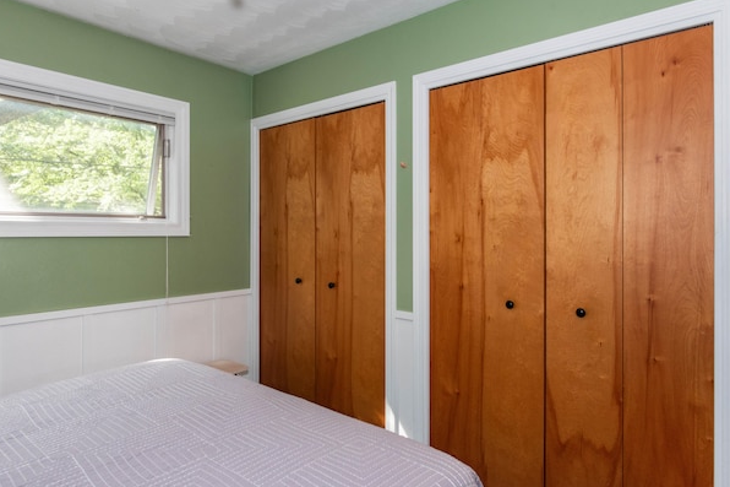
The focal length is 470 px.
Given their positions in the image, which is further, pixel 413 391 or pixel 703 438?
pixel 413 391

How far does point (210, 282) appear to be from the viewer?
9.99ft

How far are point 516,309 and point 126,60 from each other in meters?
2.47

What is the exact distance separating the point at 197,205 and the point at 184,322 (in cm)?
73

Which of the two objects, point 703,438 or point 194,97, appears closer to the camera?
point 703,438

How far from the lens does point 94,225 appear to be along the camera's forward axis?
2495 mm

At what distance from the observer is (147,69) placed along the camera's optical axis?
2.71 meters

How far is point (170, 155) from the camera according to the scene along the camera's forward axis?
287 centimetres

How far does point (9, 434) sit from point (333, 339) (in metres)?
1.72

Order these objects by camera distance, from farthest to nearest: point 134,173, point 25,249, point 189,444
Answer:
point 134,173
point 25,249
point 189,444

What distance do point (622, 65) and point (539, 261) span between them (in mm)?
835

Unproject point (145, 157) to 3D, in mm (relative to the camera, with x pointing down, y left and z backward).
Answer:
(-518, 1328, -2802)

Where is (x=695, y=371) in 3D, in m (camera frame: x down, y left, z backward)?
(0.45, -1.18, -1.68)

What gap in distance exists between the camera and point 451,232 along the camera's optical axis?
2294 mm

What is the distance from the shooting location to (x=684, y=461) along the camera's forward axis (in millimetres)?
1707

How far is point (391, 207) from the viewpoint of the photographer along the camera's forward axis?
2.50 metres

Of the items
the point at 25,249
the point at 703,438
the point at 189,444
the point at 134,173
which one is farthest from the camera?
the point at 134,173

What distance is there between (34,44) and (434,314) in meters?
2.38

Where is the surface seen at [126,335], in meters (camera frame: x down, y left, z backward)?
(0.52, 1.34, -2.62)

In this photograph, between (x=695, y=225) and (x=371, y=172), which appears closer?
(x=695, y=225)

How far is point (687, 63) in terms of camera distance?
168 cm

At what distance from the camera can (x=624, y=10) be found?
5.93 feet

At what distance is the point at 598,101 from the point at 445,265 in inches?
38.4
